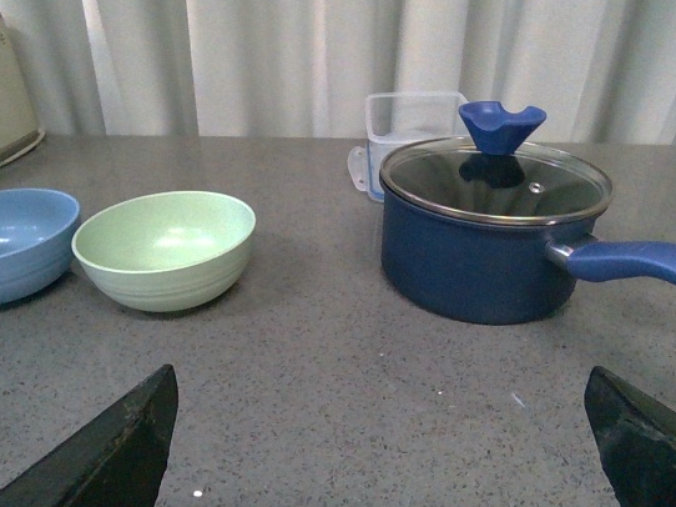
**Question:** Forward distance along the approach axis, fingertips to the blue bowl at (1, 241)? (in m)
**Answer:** approximately 0.307 meters

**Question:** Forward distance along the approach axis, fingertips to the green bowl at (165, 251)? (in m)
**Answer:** approximately 0.294 meters

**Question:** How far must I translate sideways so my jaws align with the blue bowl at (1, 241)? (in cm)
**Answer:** 29.7 centimeters to the left

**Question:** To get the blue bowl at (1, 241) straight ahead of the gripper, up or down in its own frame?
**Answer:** down

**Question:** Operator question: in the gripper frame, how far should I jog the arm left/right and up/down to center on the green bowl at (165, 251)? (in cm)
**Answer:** 15.0 centimeters to the left, 13.0 centimeters down

